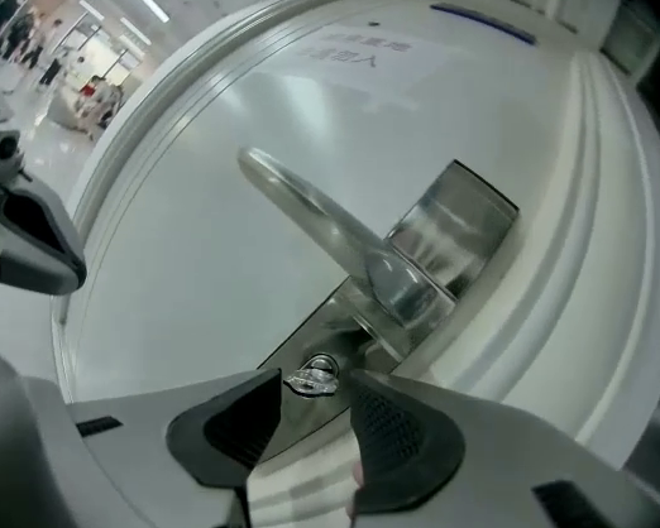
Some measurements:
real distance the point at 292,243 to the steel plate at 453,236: 12 cm.
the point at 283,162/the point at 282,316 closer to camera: The point at 282,316.
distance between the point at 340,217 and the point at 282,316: 10 cm.
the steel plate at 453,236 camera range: 13 cm.
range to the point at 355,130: 17 cm.
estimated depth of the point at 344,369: 12 cm.
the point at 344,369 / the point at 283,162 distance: 20 cm.
